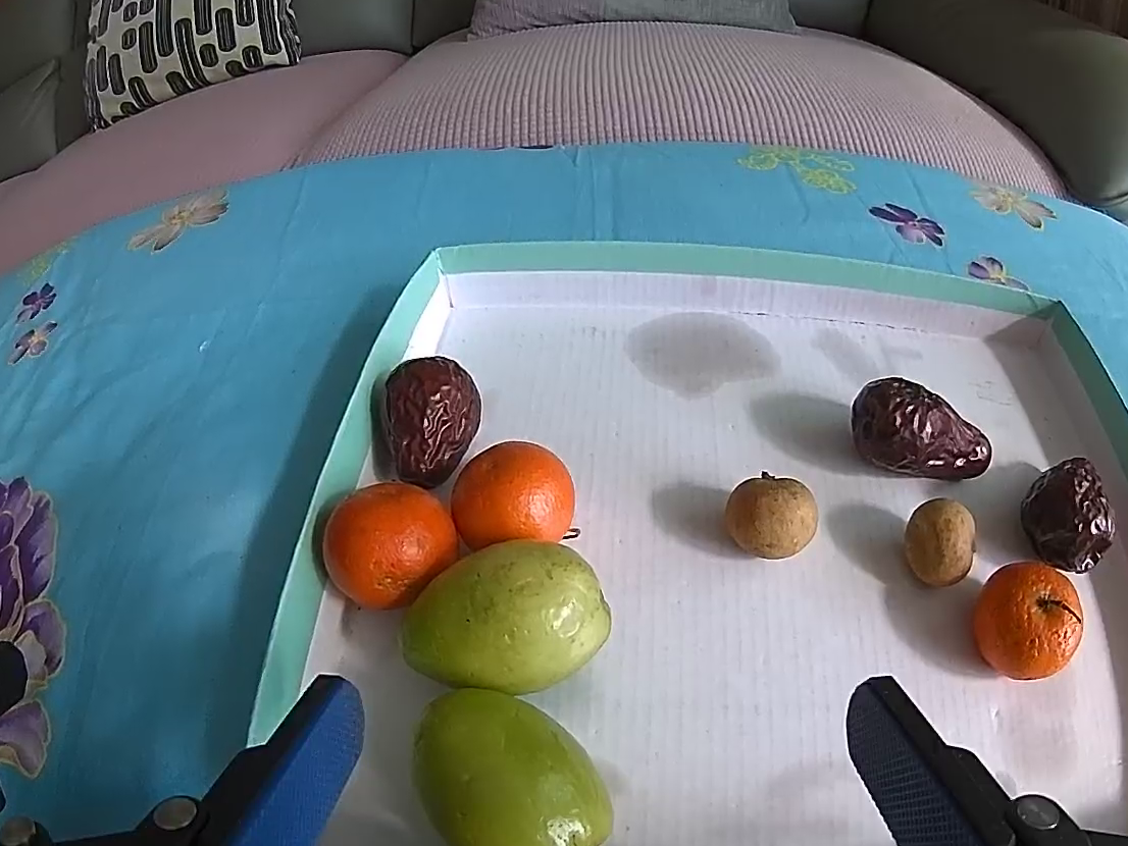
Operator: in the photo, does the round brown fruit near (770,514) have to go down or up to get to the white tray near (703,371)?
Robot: up
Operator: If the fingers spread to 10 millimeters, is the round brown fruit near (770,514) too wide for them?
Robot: yes
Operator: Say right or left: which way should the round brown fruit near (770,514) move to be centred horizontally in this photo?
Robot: left
